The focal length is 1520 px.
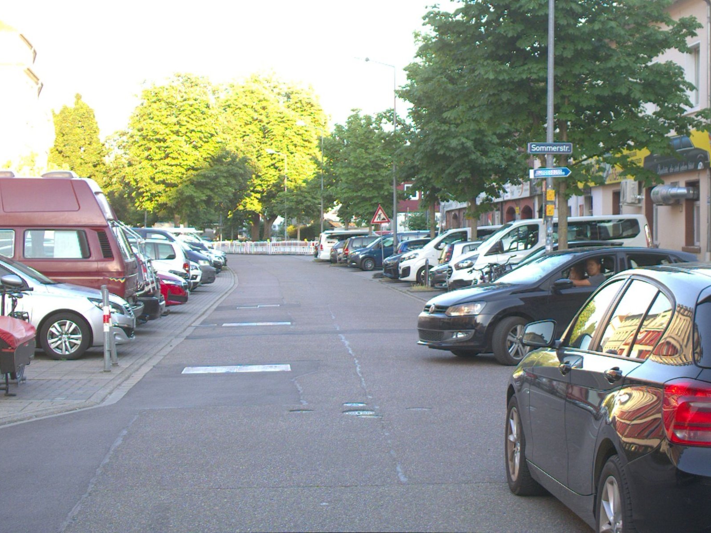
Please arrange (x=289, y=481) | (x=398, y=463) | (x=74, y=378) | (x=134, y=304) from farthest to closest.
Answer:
(x=134, y=304), (x=74, y=378), (x=398, y=463), (x=289, y=481)

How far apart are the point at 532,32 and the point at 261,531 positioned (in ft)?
75.5

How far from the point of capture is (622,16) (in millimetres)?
29024

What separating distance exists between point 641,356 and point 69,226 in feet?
54.4

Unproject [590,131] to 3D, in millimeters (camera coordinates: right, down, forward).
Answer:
(4808, -2752, 31190)

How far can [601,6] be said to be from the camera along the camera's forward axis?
29650 mm

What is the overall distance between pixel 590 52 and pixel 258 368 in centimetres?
1464

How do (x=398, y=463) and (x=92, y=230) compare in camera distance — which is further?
(x=92, y=230)

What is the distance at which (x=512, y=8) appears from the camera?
3005 centimetres

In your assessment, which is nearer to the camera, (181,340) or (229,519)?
(229,519)

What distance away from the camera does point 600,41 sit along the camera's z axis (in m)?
29.8

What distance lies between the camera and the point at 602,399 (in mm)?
7126

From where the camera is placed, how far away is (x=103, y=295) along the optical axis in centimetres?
1993

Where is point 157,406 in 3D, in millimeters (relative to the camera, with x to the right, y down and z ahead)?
(-1840, 1290, 14130)

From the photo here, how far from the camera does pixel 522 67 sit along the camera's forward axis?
29717mm

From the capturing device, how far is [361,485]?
31.4 feet

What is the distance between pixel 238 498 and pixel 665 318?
334cm

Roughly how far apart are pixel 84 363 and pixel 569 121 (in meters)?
16.4

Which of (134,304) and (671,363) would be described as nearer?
(671,363)

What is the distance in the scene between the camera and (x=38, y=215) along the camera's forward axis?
2237 centimetres

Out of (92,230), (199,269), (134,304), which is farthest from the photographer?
(199,269)

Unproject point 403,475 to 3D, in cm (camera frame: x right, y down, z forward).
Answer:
(31, 134, 985)

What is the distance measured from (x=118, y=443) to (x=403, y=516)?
12.3 ft
